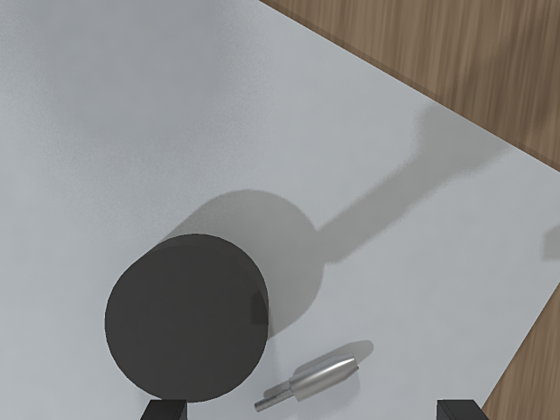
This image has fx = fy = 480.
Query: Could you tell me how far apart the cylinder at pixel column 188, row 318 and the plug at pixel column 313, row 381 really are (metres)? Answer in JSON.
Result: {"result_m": 0.059}
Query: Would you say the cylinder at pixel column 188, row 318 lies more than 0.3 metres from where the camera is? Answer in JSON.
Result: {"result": false}
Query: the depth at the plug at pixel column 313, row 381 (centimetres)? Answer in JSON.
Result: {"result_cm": 19.6}
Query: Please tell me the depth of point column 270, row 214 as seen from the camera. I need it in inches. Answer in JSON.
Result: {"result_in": 7.8}
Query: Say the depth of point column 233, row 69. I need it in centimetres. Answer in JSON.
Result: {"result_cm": 19.1}
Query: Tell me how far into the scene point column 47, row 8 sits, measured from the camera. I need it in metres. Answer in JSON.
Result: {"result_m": 0.187}
